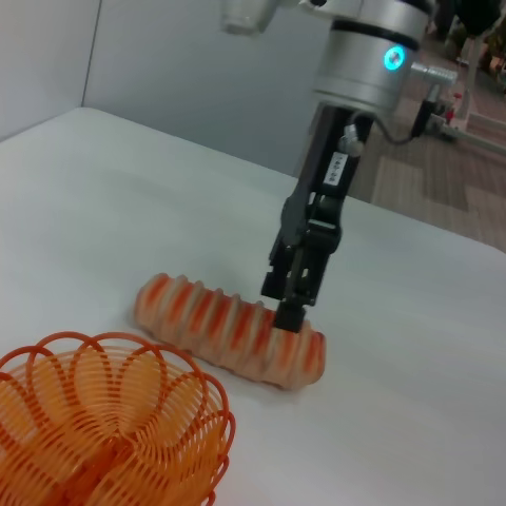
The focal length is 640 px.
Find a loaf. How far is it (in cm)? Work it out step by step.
Location: (231, 329)
Opposite edges: (136, 298), (324, 367)
Size in pixels = sqrt((324 - 136)**2 + (367 - 298)**2) = 200 px
True size ~ 14.0 cm
Depth = focal length * true size / size in pixels = 640 * 14.0 / 200 = 44.8 cm
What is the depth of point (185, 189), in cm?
71.4
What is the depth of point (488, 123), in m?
4.167
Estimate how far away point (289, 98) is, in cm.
89.9
